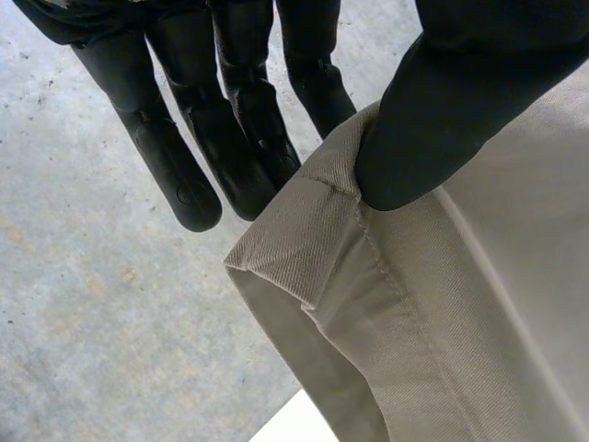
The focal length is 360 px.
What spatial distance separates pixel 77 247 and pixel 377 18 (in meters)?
0.886

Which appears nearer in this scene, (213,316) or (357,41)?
(213,316)

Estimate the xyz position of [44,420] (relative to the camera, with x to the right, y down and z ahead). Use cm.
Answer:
(-44.3, 34.7, 63.3)

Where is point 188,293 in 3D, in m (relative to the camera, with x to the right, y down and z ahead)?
(-0.216, 0.139, 0.726)

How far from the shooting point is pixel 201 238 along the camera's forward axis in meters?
0.743

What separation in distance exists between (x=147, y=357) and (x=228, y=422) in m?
0.210

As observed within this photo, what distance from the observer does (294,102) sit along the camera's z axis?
0.834 m

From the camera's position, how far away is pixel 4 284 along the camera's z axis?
63.3 cm

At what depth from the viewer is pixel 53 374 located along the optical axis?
643 mm

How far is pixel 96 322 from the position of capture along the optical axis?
2.202ft

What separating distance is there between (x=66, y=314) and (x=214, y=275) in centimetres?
27.5

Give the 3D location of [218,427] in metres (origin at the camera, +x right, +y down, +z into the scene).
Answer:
(-0.154, 0.409, 0.720)

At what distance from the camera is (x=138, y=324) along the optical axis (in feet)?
2.272

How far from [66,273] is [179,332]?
0.235m

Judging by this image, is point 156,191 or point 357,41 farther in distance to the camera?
point 357,41

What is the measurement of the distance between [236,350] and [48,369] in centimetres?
33.8

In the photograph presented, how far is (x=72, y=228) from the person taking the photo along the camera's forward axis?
67.3 cm

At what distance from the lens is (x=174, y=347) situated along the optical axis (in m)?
0.708

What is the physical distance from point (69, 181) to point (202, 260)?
289 mm

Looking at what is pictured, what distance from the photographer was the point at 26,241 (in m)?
0.649

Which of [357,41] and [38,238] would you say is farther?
[357,41]
